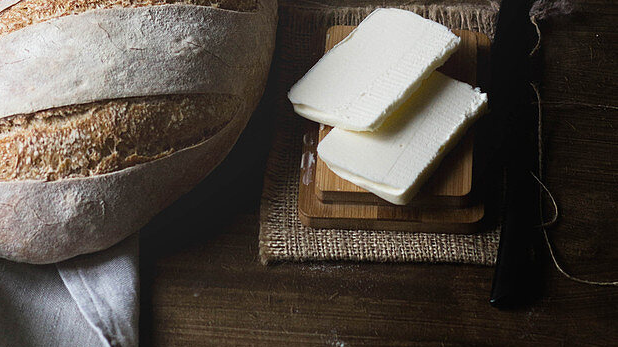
Q: depth of pixel (175, 139)
A: 83.2 centimetres.
Q: I need the actual distance from the burlap cloth square near (290, 152) to the knife near (515, 145), not the on-screen one.
A: 13.0 centimetres.
Q: Depth reading at the knife?
A: 86.9 centimetres.
Q: Estimate the real-world distance between pixel (143, 135) and pixel (43, 115).
A: 5.5 centimetres.
Q: So how far away from us is the burlap cloth square in this picture?
A: 89.2 centimetres.
Q: Using depth, how far is pixel (552, 333) from pixel (175, 139)?
A: 22.9 centimetres.
